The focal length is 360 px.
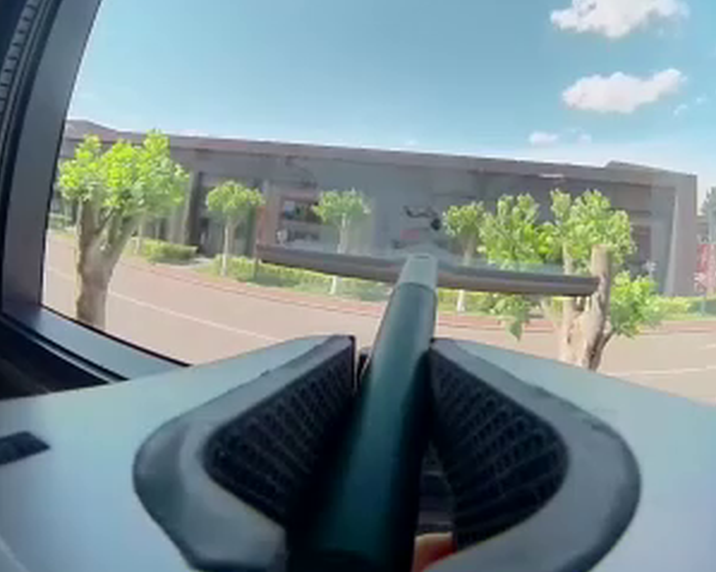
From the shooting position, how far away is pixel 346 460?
0.096 metres

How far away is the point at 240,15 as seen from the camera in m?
0.303

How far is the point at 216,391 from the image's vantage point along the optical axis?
0.082 metres

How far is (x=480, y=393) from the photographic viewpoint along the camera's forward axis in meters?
0.094

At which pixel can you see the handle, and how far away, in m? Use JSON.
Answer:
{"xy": [372, 477], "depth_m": 0.090}

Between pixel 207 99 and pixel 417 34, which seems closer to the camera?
pixel 417 34

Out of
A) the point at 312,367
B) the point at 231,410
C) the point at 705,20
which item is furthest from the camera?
the point at 705,20

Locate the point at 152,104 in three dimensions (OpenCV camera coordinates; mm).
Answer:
(-240, -188, 346)

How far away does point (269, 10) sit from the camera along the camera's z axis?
0.976ft

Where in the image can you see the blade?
(422, 271)

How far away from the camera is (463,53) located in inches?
10.88

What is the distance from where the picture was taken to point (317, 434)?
0.103 meters

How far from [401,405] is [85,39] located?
496 mm

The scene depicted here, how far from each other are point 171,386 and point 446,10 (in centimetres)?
36.1

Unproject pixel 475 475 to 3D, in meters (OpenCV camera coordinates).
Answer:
(0.029, 0.051, 0.094)

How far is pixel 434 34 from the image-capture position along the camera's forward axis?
0.906 feet

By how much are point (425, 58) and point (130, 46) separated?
0.352m

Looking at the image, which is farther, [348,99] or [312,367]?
[348,99]

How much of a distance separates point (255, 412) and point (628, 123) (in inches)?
14.82
